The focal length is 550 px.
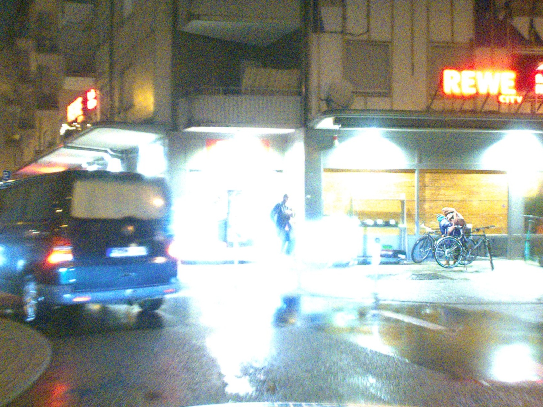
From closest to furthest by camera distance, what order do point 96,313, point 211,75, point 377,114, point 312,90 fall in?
1. point 96,313
2. point 377,114
3. point 312,90
4. point 211,75

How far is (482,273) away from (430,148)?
422cm

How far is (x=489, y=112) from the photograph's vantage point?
13.2 m

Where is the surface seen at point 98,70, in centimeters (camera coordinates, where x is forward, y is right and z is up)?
(2081, -657, 480)

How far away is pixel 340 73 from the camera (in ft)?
49.1

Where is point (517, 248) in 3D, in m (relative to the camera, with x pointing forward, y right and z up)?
(15.30, 6.87, -1.20)

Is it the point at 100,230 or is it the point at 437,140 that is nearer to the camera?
the point at 100,230

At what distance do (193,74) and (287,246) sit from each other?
5.55 m

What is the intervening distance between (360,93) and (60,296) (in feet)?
34.7

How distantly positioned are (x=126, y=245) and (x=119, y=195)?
64cm

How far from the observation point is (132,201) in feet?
23.4

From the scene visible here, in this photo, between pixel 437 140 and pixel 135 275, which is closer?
pixel 135 275

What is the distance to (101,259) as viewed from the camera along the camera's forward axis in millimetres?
6717

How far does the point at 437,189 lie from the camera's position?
15.1m

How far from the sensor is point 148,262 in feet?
23.2

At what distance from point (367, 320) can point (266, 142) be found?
5.46m

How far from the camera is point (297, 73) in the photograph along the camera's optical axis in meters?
14.9

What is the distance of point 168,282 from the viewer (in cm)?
720

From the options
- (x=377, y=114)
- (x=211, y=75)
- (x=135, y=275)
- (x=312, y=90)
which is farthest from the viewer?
(x=211, y=75)

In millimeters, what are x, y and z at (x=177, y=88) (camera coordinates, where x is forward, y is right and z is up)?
(15498, -2658, 3093)

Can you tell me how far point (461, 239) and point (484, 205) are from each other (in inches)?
95.3

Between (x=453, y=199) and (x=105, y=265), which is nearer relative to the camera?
(x=105, y=265)

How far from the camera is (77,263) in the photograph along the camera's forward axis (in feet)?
21.5
